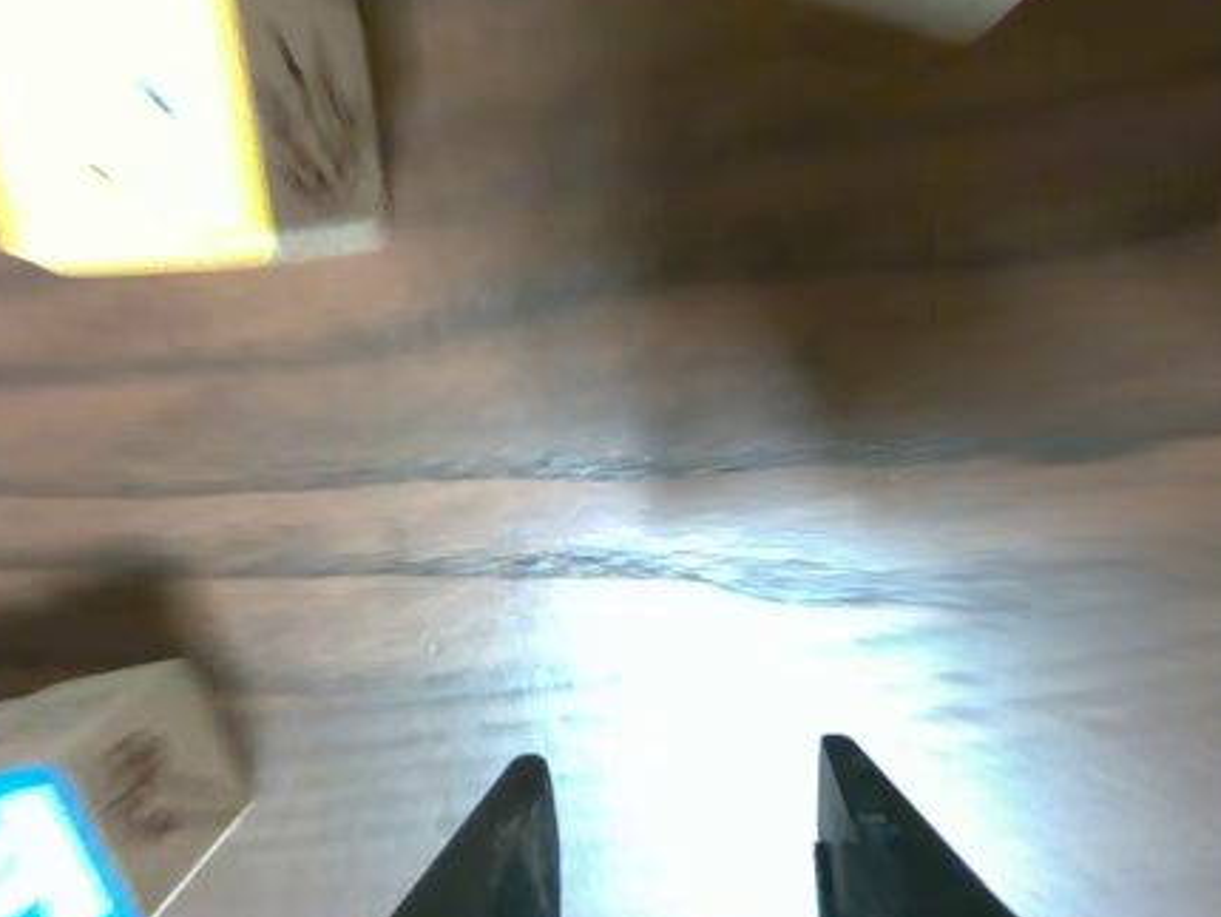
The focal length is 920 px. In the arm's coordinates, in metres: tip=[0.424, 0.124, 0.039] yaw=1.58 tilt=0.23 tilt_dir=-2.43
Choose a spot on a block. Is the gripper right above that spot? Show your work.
Block: at (160, 100)
Where the gripper would land: (709, 638)
Error right in the image ≈ -0.057 m
Error up in the image ≈ 0.074 m
Image right, in the arm's axes = (cos(yaw), sin(yaw)) = (cos(1.58), sin(1.58)) = (-0.009, 1.000)
Image up, in the arm's axes = (-sin(yaw), cos(yaw)) = (-1.000, -0.009)
Move = error right × image right + error up × image up = -0.057 × (-0.009, 1.000) + 0.074 × (-1.000, -0.009) = (-0.073, -0.058) m
Target = tip + move = (0.424, 0.124) + (-0.073, -0.058) = (0.351, 0.066) m
Length of the move = √((-0.073)² + (-0.058)²) = 0.093 m
Lined up (within 0.02 m)? 0.093 ≥ 0.02, so no
